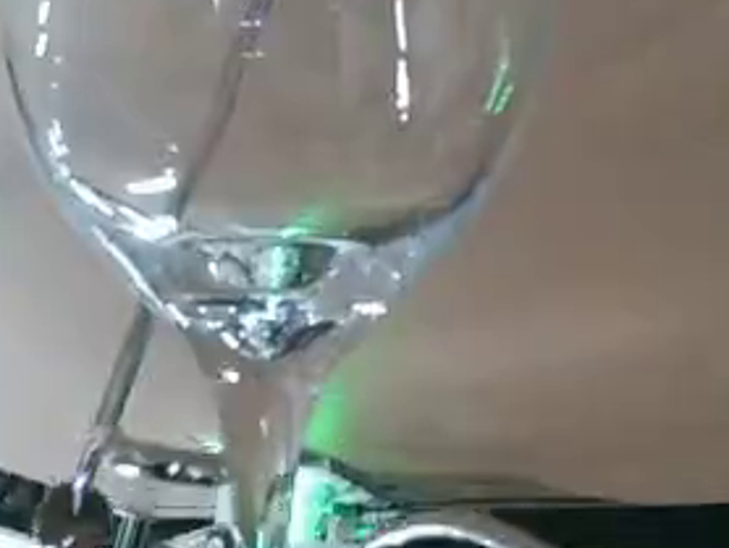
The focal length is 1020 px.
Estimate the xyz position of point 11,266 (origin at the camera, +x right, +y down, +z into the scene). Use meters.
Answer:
(-0.275, -0.006, 0.781)

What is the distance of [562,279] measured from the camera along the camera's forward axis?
2.006 feet

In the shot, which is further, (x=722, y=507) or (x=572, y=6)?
(x=722, y=507)

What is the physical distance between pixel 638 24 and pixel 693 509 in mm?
692

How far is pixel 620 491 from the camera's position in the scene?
0.972 metres

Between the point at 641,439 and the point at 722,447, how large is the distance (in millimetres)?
62

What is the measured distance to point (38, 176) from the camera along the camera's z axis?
637 mm

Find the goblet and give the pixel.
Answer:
(271,11)

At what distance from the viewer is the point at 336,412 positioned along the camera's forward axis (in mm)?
940

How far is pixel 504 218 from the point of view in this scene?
0.561 m

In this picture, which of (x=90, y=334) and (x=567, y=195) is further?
(x=90, y=334)

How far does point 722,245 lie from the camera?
53.6cm

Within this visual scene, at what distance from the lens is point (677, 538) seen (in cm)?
99.7

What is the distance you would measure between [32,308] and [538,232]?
19.05 inches

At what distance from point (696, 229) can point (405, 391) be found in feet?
1.208

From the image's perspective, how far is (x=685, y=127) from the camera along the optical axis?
0.455m

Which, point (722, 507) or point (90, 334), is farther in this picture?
point (722, 507)

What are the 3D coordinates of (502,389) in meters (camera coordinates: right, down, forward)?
(0.107, 0.091, 0.798)
